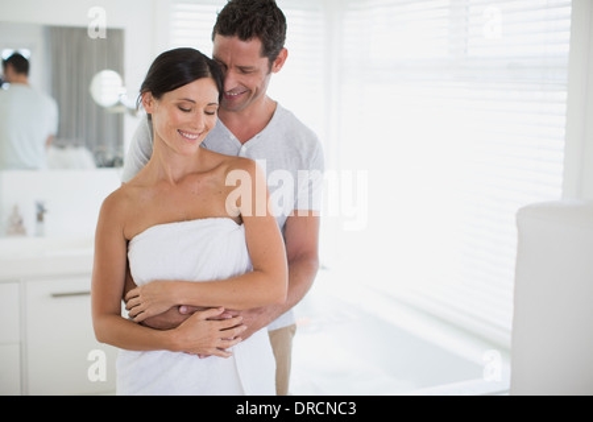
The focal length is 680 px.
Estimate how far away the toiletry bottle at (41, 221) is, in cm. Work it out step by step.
Opposite edges: (41, 201), (40, 236)
True span ≈ 12.5 cm
Span in the image = √((41 - 40)² + (236 - 201)²) = 35 px
Depth = focal length · true span / span in the image = 680 · 12.5 / 35 = 242.9 cm
